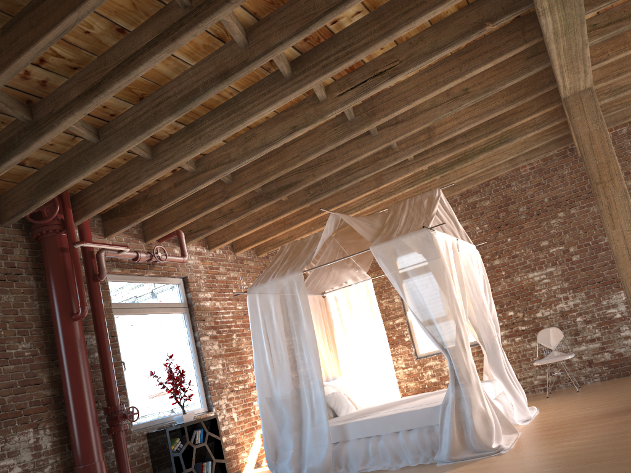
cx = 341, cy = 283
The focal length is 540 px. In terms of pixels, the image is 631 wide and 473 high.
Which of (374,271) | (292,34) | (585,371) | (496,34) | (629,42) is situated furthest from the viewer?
(374,271)

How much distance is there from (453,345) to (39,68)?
3.94m

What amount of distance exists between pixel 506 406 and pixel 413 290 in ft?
6.37

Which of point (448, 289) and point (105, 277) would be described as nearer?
point (448, 289)

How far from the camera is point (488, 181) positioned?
8.39 metres

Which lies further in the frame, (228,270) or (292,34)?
(228,270)

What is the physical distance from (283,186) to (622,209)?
367cm

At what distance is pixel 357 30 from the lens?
417 centimetres

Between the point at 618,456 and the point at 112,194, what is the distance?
4.91 metres

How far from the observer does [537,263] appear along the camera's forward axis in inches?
316

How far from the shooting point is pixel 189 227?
7183mm

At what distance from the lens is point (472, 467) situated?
4407mm

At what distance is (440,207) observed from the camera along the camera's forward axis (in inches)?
244

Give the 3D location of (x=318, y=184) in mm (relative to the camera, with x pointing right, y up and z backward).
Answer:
(-310, 1274, -6987)

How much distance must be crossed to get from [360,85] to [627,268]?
304cm

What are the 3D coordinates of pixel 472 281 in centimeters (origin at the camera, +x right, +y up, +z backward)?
(146, 3, -607)

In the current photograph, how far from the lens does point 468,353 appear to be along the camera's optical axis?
5.04 meters

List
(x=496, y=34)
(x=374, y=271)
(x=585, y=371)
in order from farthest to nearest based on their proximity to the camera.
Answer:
1. (x=374, y=271)
2. (x=585, y=371)
3. (x=496, y=34)

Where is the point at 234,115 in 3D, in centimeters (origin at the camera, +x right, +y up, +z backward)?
(-94, 145, -468)

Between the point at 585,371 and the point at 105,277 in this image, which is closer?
the point at 105,277

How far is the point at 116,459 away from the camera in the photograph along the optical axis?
5.34 metres

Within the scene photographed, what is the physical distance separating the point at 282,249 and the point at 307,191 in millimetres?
866

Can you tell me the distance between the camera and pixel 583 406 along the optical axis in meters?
6.00
